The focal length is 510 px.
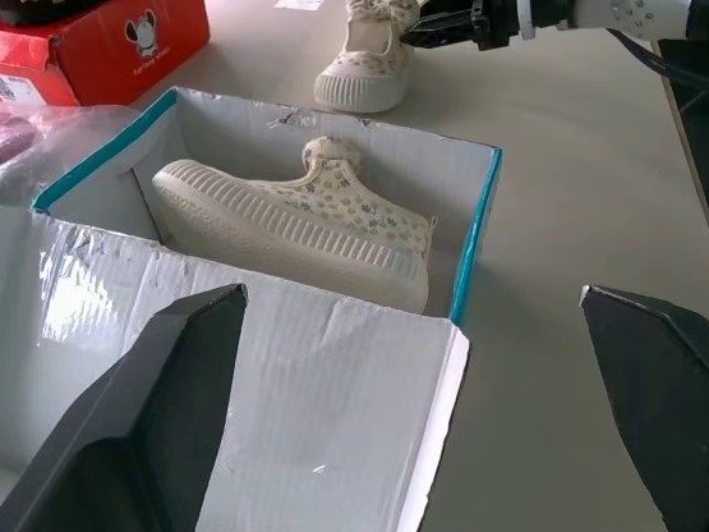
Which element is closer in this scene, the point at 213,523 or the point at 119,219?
the point at 213,523

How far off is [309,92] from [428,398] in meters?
0.379

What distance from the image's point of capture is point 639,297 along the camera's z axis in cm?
8.6

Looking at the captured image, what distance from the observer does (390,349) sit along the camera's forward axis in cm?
18.7

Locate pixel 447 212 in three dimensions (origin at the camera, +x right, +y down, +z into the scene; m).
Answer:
(0.057, -0.032, 0.310)

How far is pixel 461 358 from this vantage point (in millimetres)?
178

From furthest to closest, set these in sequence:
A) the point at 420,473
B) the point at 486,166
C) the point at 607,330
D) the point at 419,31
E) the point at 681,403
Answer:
the point at 419,31, the point at 486,166, the point at 420,473, the point at 607,330, the point at 681,403

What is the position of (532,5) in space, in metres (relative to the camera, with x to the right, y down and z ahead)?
(0.136, -0.200, 0.384)

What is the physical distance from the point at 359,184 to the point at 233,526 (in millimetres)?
181

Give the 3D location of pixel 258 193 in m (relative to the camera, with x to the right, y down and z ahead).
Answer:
(-0.051, -0.038, 0.273)

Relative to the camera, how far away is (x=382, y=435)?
0.600ft

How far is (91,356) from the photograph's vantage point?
0.218 meters

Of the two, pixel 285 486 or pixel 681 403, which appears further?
pixel 285 486

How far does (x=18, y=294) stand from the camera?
233 mm

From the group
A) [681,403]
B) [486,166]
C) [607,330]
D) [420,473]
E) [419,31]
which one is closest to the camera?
[681,403]

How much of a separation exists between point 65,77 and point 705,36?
0.477 m

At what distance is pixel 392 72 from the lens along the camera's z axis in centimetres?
45.5

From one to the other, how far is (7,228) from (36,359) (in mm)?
62

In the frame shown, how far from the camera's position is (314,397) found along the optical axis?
0.628 feet

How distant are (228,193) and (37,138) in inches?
7.86

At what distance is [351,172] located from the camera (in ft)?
0.959

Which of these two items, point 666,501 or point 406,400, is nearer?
point 666,501

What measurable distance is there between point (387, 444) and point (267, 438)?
4.7 cm
